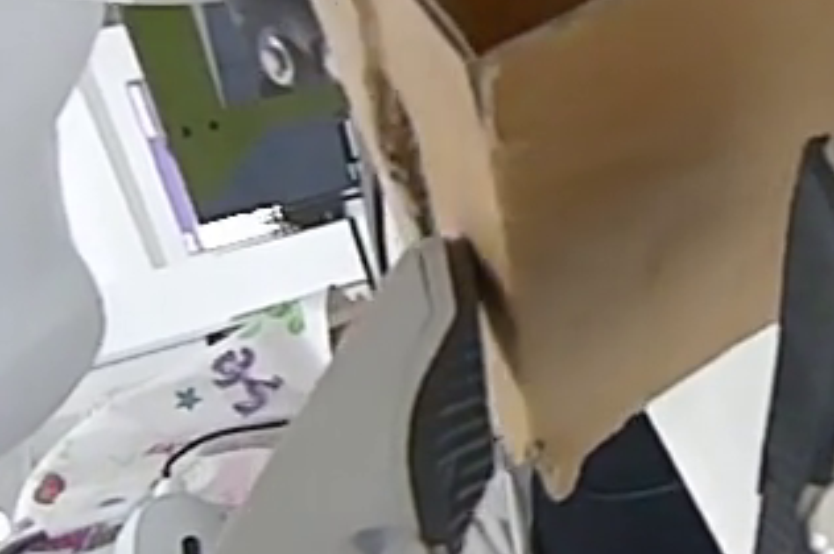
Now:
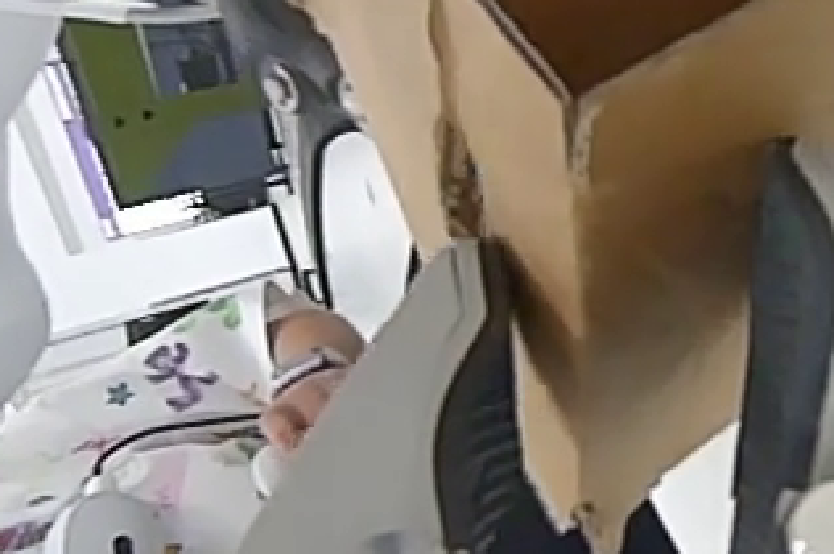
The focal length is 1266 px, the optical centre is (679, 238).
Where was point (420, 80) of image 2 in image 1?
[352, 34]
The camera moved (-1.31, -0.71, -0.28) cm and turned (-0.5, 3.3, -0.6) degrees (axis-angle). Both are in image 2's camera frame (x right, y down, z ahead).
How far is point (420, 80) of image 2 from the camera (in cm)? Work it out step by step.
In image 1: (352, 34)
Lens distortion: small
Corrected for the turn = (352, 34) rotated by (0.5, -3.3, 0.6) degrees = (275, 15)
Shift in x = 275 - 420 = -145 px
Pixels from centre = 275 - 679 = -404 px
Depth = (focal length * move right - pixels from centre * move ahead) / shift = (1266 * (-1.31) - (-404) * (-0.28)) / (-145) = (-1658.46 - 113.12) / (-145) = -1771.58 / (-145) = 12.2 cm
